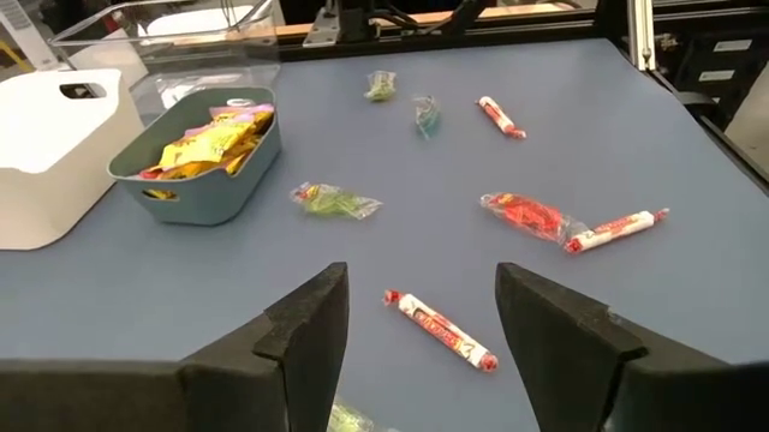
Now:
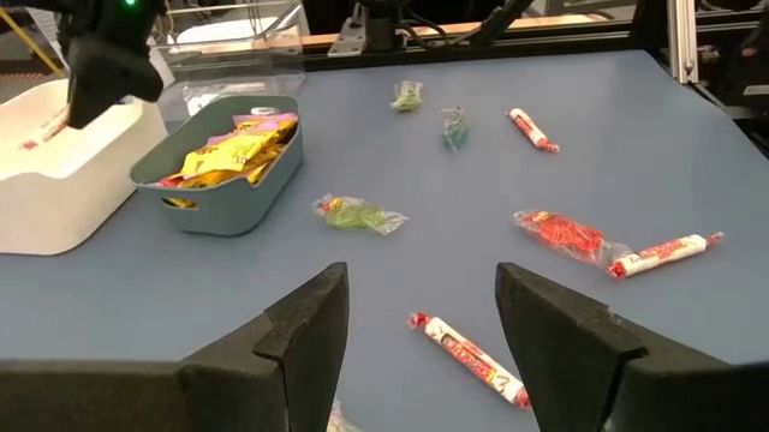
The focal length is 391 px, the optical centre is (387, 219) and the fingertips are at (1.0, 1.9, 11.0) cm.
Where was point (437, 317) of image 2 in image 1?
[410, 294]
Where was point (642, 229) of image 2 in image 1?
[598, 208]
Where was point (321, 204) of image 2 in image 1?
[299, 192]
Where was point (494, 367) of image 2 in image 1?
[461, 336]
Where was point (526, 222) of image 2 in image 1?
[492, 204]
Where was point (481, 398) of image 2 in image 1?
[450, 366]
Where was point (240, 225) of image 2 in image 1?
[220, 214]
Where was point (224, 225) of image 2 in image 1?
[204, 214]
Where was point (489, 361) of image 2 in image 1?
[456, 331]
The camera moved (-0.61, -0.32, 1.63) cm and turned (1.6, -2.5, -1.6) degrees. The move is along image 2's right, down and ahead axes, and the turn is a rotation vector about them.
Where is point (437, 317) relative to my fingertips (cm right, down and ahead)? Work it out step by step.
Match in image 1: (410, 294)
Lens distortion: small
With the camera's turn undone = (410, 294) rotated by (-1.6, 2.5, 1.6) degrees = (425, 307)
Parallax in x = 425 - 437 = -12 px
Pixels from centre = 425 - 387 = 38 px
Depth = (focal length · move right - pixels from centre · move ahead) / parallax = (391 · (-0.61) - 38 · 1.63) / (-12) = (-238.51 - 61.94) / (-12) = -300.45 / (-12) = 25.0 cm
Right of the camera = (x - centre x) · depth / focal length = (437 - 387) · 25.0 / 391 = 3.2 cm
Down from the camera = (y - centre y) · depth / focal length = (317 - 219) · 25.0 / 391 = 6.3 cm
From the fingertips = (right, down, depth) - fingertips = (3.2, 6.3, 25.0) - (1.0, 1.9, 11.0) = (2.2, 4.4, 14.0) cm
Between the fingers? no
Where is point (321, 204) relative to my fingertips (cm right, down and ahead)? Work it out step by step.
Match in image 1: (299, 192)
Lens distortion: small
With the camera's turn undone = (299, 192) rotated by (-1.6, 2.5, 1.6) degrees = (318, 201)
Parallax in x = 318 - 321 = -3 px, too small to triangulate
Depth ≈ 32.7 cm
Right of the camera = (x - centre x) · depth / focal length = (321 - 387) · 32.7 / 391 = -5.5 cm
Down from the camera = (y - centre y) · depth / focal length = (204 - 219) · 32.7 / 391 = -1.3 cm
From the fingertips = (right, down, depth) - fingertips = (-5.5, -1.3, 32.7) - (1.0, 1.9, 11.0) = (-6.5, -3.2, 21.7) cm
Between the fingers? no
